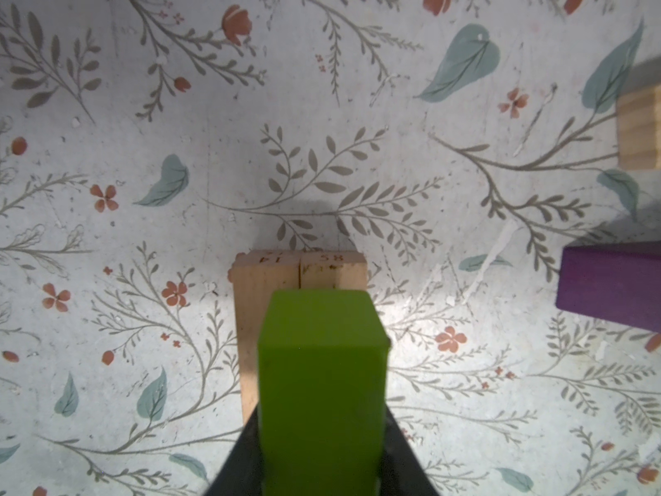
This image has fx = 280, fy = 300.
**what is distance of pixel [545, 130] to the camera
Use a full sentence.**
Relative to the camera, pixel [545, 130] sits at a depth of 121 mm.

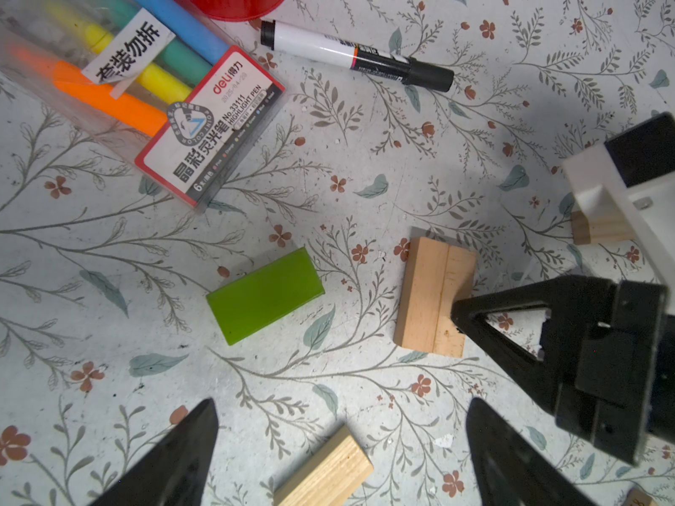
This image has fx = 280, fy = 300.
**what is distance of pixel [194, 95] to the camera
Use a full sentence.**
Relative to the camera, pixel [194, 95] sits at a depth of 171 mm.

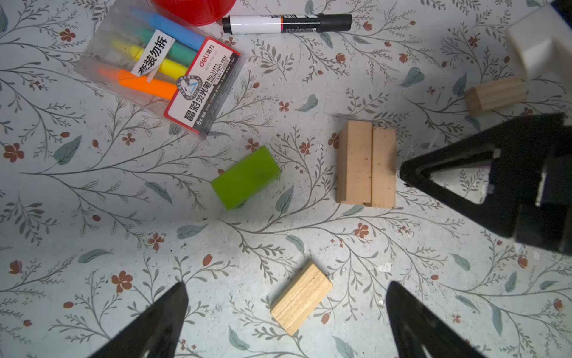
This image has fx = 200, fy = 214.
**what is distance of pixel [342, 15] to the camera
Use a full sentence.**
Relative to the camera, pixel [342, 15] sits at a depth of 229 mm.

